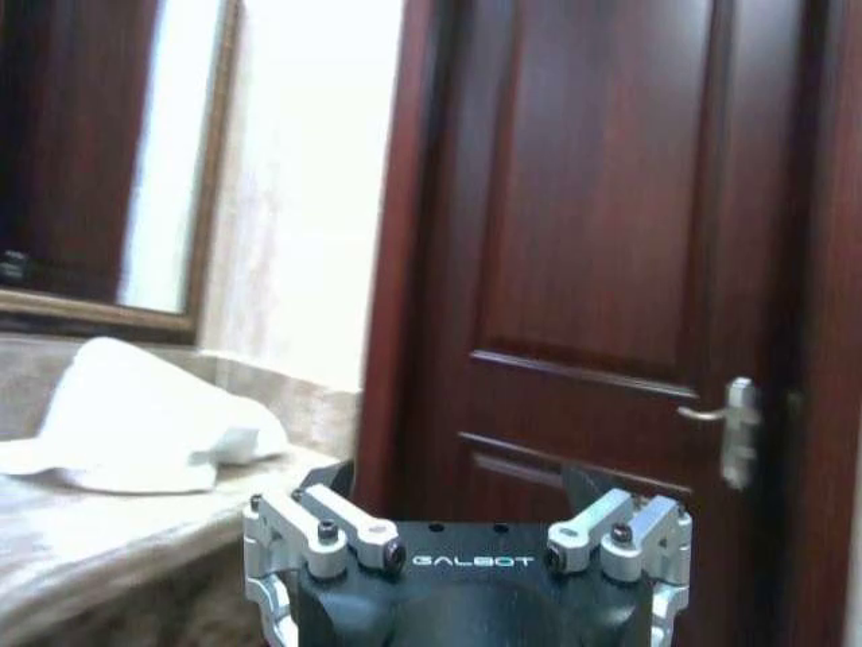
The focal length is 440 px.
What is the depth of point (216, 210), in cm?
98.5
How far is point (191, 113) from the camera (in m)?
1.118
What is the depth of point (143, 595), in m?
0.517
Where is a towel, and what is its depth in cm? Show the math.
Location: (140, 432)
Opposite edges: (134, 494), (161, 359)
Size in pixels = √((161 − 134)² + (494 − 359)²) = 138 px
True size ≈ 19.9 cm
Depth = focal length × true size / size in pixels = 440 × 19.9 / 138 = 63.4 cm
